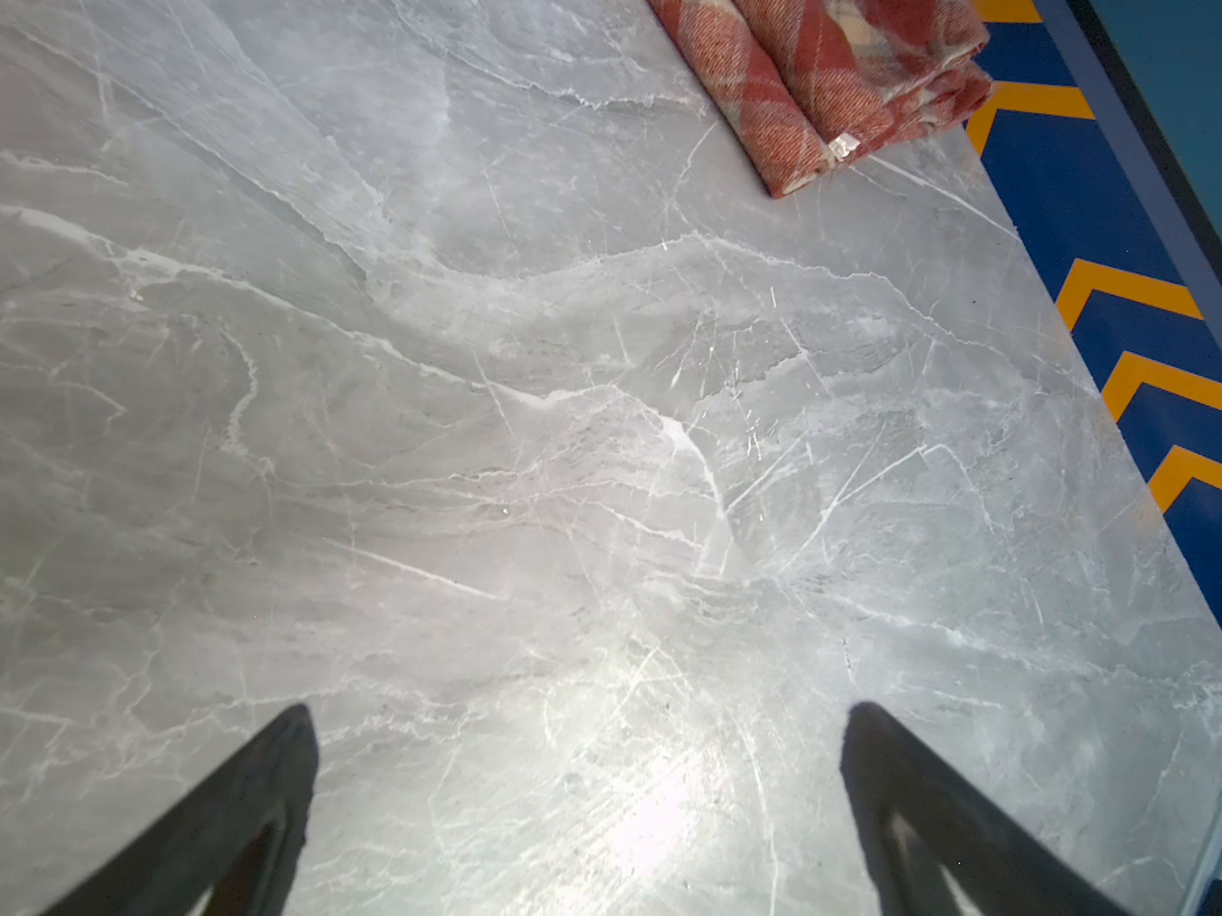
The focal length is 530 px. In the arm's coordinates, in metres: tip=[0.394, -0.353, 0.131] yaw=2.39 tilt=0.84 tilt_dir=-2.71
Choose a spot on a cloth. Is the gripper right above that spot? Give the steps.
Cloth: pixel (827, 53)
Spot straight below the gripper: (456, 672)
Error right in the picture ≈ 0.170 m
Error up in the picture ≈ 0.286 m
Picture right, in the arm's axes = (cos(yaw), sin(yaw)) = (cos(2.39), sin(2.39)) = (-0.731, 0.683)
Picture up, in the arm's axes = (-sin(yaw), cos(yaw)) = (-0.683, -0.731)
Move = error right × picture right + error up × picture up = 0.170 × (-0.731, 0.683) + 0.286 × (-0.683, -0.731) = (-0.320, -0.093) m
Target = tip + move = (0.394, -0.353) + (-0.320, -0.093) = (0.074, -0.446) m
Length of the move = √((-0.320)² + (-0.093)²) = 0.333 m
Lined up (within 0.02 m)? 0.333 ≥ 0.02, so no
